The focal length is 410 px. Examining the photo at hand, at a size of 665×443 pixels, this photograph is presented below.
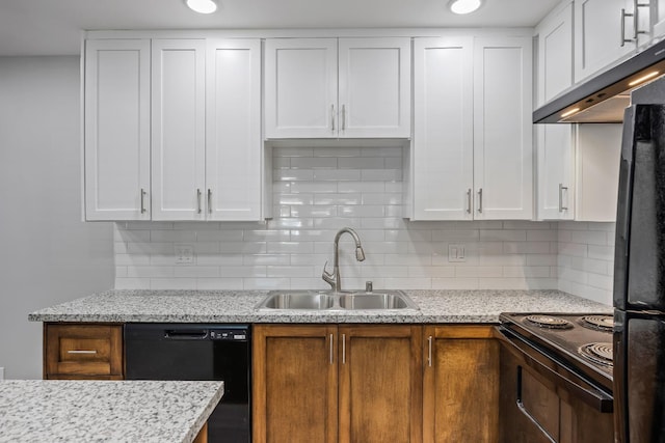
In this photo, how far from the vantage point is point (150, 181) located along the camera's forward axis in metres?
2.32

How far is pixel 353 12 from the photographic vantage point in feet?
7.11

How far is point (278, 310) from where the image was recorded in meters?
2.01

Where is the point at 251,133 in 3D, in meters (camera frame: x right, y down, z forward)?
(-0.45, -0.49, 2.31)

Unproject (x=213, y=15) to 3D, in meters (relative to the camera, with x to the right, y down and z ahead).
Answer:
(-0.63, -1.09, 2.18)

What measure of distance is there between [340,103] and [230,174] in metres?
0.73

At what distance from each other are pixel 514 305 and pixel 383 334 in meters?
0.73

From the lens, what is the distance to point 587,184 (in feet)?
6.41

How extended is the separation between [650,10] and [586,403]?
1.32 metres

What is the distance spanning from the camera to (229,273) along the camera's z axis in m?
2.62

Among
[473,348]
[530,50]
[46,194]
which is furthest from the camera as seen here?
[46,194]

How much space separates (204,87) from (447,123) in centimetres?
137

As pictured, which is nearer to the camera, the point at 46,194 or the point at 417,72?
the point at 417,72

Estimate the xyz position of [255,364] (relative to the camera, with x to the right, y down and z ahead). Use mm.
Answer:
(-364, 675, 1950)

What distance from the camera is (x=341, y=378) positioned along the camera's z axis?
6.39ft

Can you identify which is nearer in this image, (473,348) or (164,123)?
(473,348)

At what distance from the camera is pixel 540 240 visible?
2.58 m

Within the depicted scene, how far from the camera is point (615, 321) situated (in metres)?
0.78

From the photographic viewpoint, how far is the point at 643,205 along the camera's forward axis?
72 centimetres

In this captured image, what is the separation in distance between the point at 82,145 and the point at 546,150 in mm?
2519

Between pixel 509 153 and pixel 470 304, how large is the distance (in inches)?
34.0

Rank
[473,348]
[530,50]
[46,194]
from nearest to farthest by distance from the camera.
[473,348]
[530,50]
[46,194]
